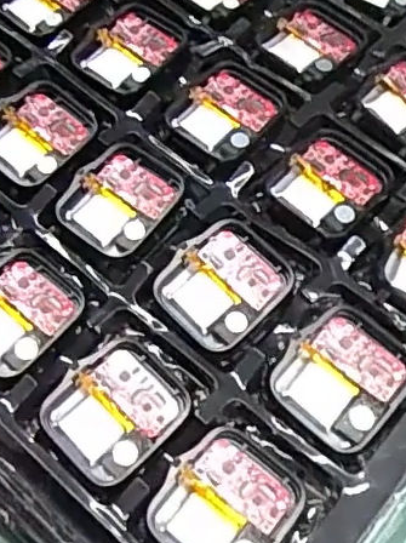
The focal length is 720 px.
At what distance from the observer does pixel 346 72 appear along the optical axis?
30.5 cm

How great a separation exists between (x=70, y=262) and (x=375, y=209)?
0.11 meters

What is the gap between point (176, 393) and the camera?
238mm

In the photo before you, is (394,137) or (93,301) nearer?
(93,301)

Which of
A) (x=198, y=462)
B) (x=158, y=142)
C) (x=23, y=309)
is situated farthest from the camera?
(x=158, y=142)

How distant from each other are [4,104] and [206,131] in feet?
0.27

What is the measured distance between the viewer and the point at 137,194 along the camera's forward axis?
0.27 meters

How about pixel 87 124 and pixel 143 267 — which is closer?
pixel 143 267

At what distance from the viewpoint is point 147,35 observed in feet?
0.99

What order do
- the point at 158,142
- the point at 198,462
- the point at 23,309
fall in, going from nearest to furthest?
the point at 198,462 → the point at 23,309 → the point at 158,142

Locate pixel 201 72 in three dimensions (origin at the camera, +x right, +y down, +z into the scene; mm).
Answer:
(-1, -82, 293)

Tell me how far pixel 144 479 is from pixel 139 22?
189 millimetres

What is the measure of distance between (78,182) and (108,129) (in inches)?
1.01

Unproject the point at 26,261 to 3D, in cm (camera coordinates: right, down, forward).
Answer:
(-6.4, -0.4, 25.6)

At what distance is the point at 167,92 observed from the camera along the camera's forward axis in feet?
0.95

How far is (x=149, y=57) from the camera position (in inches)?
11.74

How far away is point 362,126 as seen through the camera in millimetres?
289

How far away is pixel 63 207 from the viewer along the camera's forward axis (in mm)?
265

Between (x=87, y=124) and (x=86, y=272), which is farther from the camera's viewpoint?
(x=87, y=124)

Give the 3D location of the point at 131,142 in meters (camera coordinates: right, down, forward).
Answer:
(-0.028, -0.050, 0.277)

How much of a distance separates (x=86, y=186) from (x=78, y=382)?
7.6 centimetres

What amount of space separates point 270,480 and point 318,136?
0.436 ft

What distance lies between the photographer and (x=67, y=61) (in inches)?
11.67
